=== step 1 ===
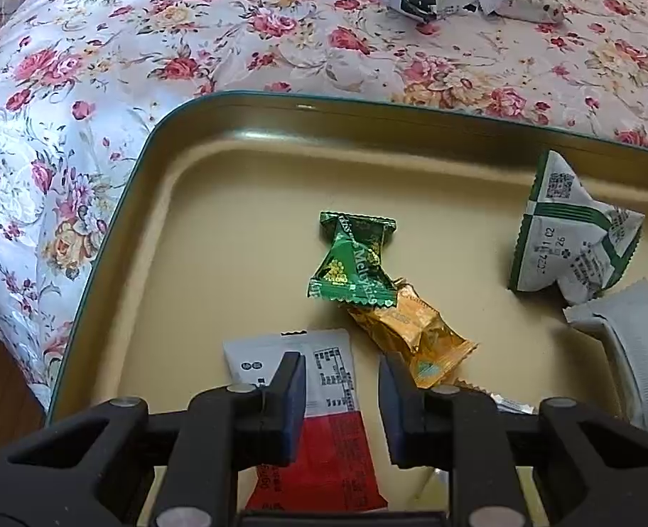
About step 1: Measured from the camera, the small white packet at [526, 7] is 30.3 cm away.
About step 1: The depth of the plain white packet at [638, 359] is 17.0 cm.
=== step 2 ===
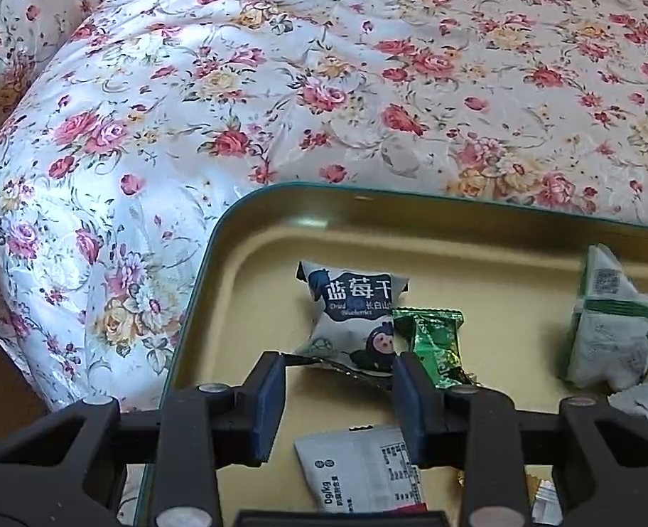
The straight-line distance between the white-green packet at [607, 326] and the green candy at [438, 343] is 7.5 cm.
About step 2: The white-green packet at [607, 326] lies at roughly 20.4 cm from the camera.
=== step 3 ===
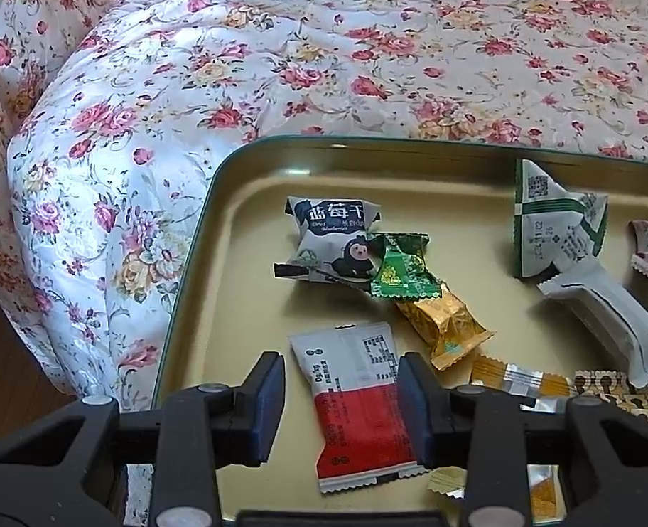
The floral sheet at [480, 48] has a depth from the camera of 37.9 cm.
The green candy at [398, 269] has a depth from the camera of 25.3 cm.
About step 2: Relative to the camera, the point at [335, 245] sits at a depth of 25.9 cm.
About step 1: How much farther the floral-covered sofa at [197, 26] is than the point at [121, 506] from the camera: 23.1 cm.
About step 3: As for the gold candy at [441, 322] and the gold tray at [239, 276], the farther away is the gold tray.
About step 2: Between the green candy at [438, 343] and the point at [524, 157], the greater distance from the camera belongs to the point at [524, 157].
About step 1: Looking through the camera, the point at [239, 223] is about 23.3 cm away.
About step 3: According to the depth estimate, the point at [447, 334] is 23.7 cm from the camera.
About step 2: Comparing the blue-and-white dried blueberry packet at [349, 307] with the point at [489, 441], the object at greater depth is the blue-and-white dried blueberry packet at [349, 307].
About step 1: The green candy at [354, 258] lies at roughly 20.5 cm from the camera.
